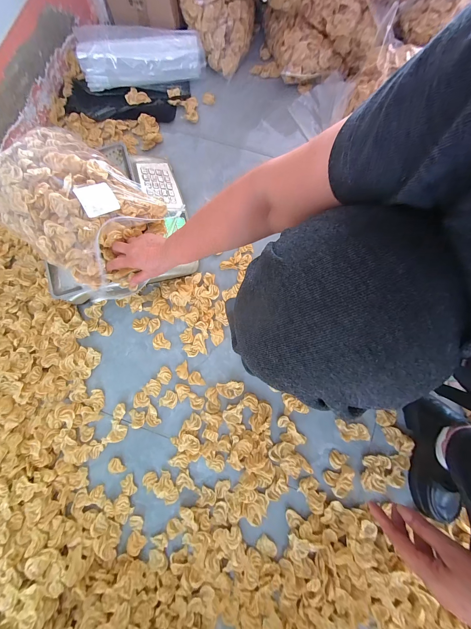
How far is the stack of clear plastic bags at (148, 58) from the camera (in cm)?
67.7
